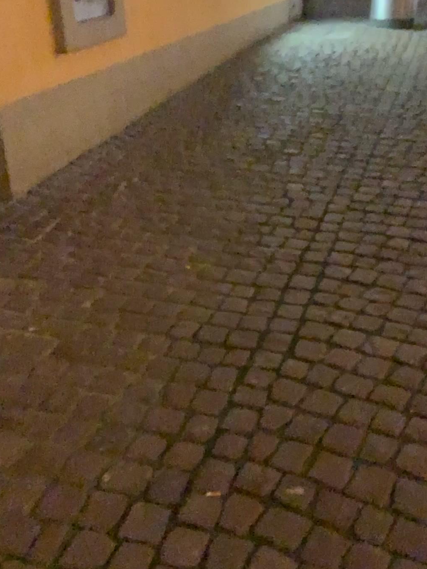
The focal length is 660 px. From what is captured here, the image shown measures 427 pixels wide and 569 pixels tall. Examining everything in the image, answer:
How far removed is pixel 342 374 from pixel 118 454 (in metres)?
0.70

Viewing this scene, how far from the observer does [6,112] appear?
3.09 m

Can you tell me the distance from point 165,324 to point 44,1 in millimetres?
1928

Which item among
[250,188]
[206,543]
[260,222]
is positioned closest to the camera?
[206,543]

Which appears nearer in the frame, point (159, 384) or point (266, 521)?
point (266, 521)

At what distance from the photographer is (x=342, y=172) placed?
3.47 meters

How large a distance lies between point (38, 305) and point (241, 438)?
0.98 m

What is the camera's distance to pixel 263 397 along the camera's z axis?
1891 millimetres

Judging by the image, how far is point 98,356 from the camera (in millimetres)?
2086

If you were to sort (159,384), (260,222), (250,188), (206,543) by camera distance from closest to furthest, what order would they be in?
(206,543) < (159,384) < (260,222) < (250,188)

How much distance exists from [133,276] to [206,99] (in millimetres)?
2621

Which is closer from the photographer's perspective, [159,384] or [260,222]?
[159,384]

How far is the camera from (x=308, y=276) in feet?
8.21

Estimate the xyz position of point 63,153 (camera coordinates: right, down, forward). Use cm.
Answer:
(-81, -71, 366)

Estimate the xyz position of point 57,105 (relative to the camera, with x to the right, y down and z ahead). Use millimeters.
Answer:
(-809, -927, 3511)

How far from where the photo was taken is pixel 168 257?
8.76ft

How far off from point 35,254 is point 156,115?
203 centimetres

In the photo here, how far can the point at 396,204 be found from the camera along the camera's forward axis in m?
3.07

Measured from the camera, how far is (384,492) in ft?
5.04

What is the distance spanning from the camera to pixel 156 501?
5.15 ft

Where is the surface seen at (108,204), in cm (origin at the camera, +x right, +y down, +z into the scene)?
(-50, -38, 316)

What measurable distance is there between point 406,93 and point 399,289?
2.93 m
